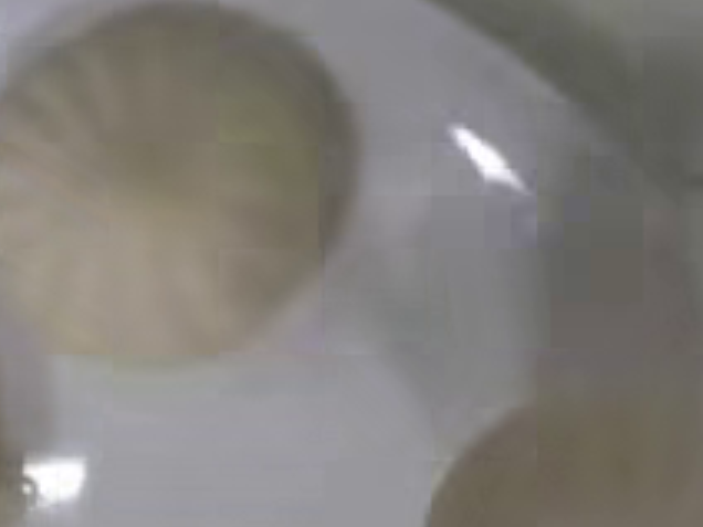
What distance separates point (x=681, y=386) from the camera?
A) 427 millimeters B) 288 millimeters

B)

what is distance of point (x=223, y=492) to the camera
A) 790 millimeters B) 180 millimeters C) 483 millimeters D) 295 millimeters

D)

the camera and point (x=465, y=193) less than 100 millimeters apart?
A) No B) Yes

A)

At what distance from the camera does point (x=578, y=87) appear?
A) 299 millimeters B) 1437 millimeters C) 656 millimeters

A)

